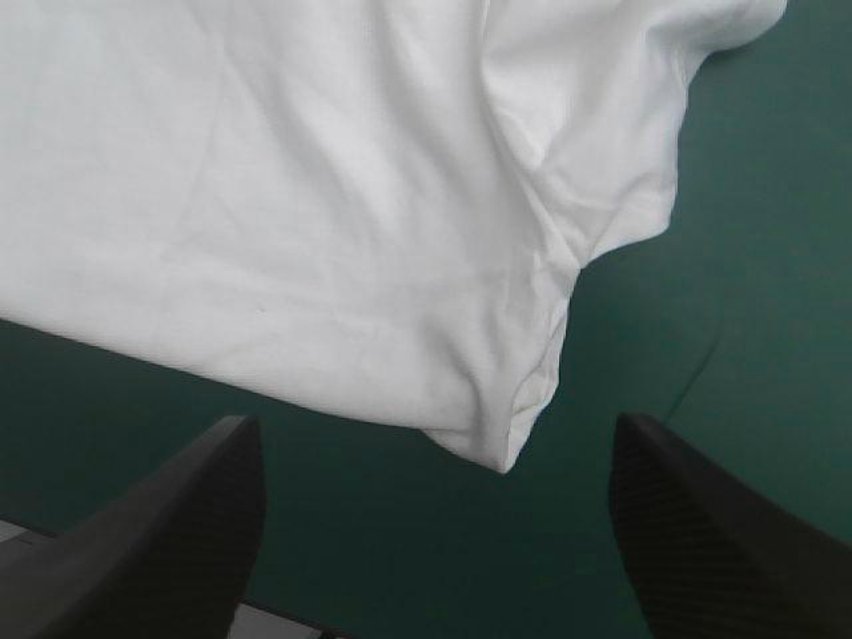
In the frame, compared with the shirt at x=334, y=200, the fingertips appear lower.
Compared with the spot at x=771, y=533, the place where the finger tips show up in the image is higher.
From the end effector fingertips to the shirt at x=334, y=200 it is 13.8 centimeters.
